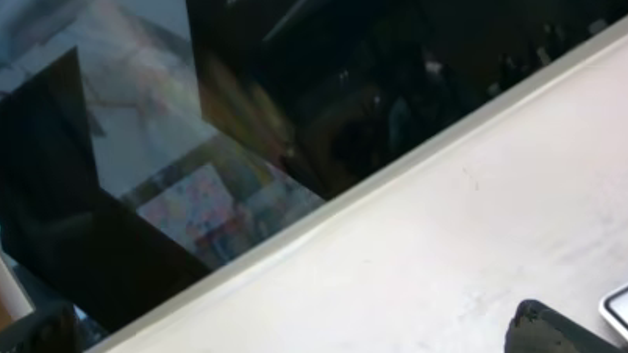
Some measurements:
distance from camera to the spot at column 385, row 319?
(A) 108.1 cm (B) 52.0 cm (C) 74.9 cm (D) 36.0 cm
(C)
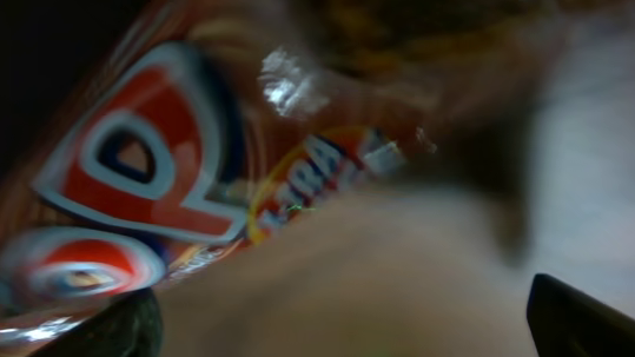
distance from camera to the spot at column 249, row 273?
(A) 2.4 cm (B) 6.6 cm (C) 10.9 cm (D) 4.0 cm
(C)
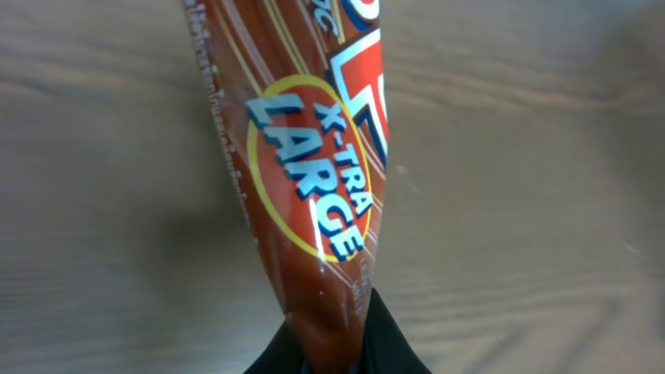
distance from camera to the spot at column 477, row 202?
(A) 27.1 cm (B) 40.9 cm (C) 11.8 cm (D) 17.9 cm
(A)
